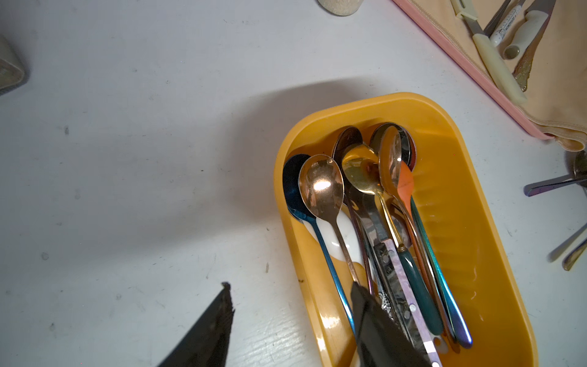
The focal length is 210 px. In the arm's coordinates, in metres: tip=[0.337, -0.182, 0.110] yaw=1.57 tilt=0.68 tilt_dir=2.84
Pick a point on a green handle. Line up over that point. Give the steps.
Green handle: pixel (429, 310)
Spot straight below the gripper: (267, 258)
Error right in the picture ≈ 0.143 m
Error up in the picture ≈ -0.044 m
Picture right, in the arm's axes = (cos(yaw), sin(yaw)) = (cos(1.57), sin(1.57)) = (0.001, 1.000)
Picture up, in the arm's axes = (-sin(yaw), cos(yaw)) = (-1.000, 0.001)
Move = error right * picture right + error up * picture up = 0.143 * (0.001, 1.000) + (-0.044) * (-1.000, 0.001) = (0.044, 0.143) m
Target = tip + move = (0.337, -0.182) + (0.044, 0.143) = (0.381, -0.039) m
Distance to move = sqrt(0.044^2 + 0.143^2) = 0.150 m
Lined up before moving (within 0.02 m)? 0.150 >= 0.02, so no
